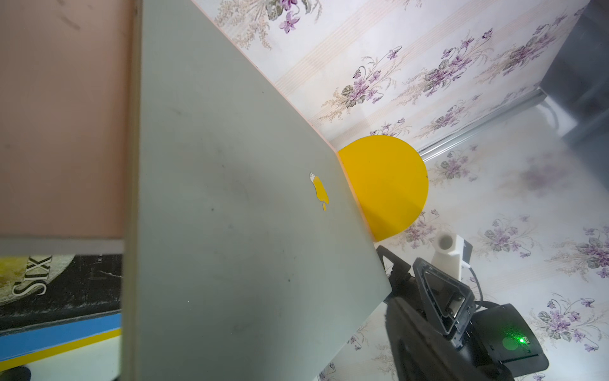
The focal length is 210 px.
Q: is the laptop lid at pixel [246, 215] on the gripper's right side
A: No.
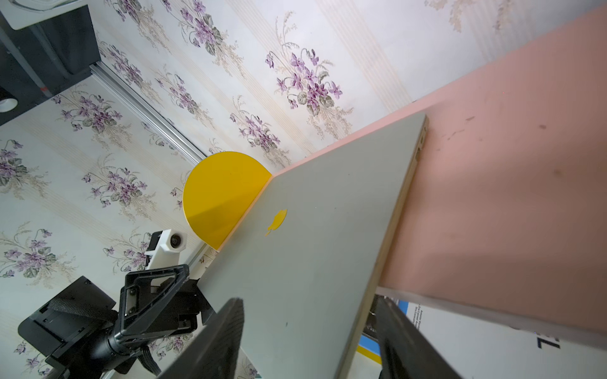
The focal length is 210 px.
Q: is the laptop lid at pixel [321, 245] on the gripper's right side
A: Yes.
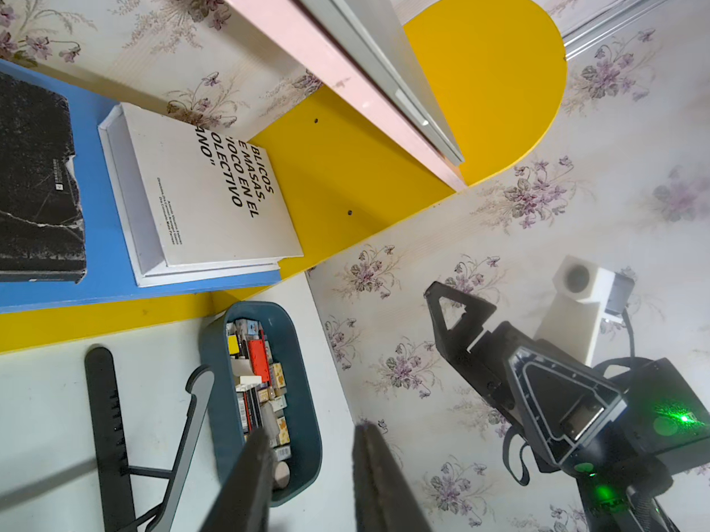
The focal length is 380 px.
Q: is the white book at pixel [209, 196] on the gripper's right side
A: No.
